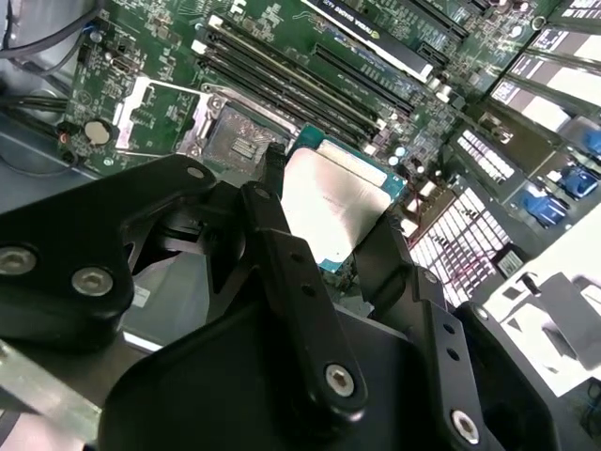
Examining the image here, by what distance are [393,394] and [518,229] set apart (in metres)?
0.186

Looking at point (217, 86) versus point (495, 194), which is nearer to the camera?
point (495, 194)

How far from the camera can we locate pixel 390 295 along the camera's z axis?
0.410 ft

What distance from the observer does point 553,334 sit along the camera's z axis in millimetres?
426

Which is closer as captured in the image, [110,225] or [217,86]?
[110,225]

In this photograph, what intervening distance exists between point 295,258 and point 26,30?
333 millimetres

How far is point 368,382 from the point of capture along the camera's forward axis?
0.072m

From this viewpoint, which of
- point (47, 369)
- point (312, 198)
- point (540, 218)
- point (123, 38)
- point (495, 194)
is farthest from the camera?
point (123, 38)

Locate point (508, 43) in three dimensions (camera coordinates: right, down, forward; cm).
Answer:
(15.3, -13.1, 26.9)

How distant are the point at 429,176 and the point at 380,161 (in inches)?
1.75

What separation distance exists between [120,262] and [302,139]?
0.083 metres

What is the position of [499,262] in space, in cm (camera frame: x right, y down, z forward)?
(11.3, 2.2, 20.9)

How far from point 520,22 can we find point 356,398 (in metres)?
0.304

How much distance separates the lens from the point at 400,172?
1.057 ft

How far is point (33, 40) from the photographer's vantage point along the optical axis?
0.957ft

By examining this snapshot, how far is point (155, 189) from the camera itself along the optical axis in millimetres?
91

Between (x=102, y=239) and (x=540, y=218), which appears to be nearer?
(x=102, y=239)

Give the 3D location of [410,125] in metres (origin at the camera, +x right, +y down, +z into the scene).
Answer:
(0.091, -0.080, 0.302)

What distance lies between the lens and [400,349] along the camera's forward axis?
8.6cm

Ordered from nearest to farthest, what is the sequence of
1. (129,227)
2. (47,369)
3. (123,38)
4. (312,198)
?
(47,369)
(129,227)
(312,198)
(123,38)

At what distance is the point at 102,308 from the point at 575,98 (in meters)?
0.248

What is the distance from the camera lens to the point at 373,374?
0.246 ft

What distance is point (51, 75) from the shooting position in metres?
0.307
